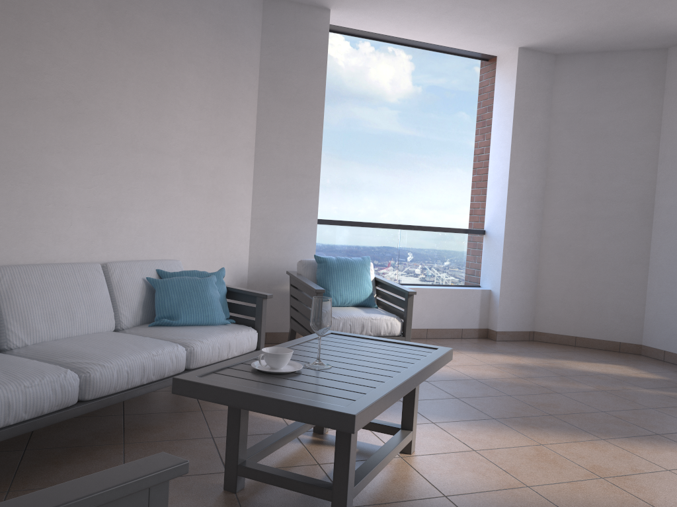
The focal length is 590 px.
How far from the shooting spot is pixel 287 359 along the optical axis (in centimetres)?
228

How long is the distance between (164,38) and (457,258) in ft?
11.6

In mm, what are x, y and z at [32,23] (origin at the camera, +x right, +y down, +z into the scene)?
(-1550, -1165, 2965)

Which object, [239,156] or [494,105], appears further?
[494,105]

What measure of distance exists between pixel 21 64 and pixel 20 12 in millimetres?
248

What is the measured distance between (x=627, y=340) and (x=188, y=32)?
4772 millimetres

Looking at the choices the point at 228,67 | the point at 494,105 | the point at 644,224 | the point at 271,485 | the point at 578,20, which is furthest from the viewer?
the point at 494,105

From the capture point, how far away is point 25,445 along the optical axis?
257 cm

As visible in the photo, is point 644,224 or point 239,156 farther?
point 644,224

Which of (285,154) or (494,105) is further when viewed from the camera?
(494,105)

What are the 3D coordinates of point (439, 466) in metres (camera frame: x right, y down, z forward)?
(0.45, 0.96, 2.63)

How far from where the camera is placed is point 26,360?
8.06ft

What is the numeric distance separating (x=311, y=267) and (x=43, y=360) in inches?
97.6

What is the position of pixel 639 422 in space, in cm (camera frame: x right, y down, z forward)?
(179, 100, 348)

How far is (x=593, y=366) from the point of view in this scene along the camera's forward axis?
495cm

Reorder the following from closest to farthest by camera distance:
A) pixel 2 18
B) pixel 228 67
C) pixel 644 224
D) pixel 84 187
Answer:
pixel 2 18
pixel 84 187
pixel 228 67
pixel 644 224

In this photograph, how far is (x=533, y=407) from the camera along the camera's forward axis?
364 cm

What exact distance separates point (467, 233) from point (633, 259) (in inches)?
62.1

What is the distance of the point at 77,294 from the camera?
3.02 metres

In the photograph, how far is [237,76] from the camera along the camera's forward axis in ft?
15.0

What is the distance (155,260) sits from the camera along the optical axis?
3.65 m

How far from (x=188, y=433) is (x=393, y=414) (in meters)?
1.15

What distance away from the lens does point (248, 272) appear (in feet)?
16.2
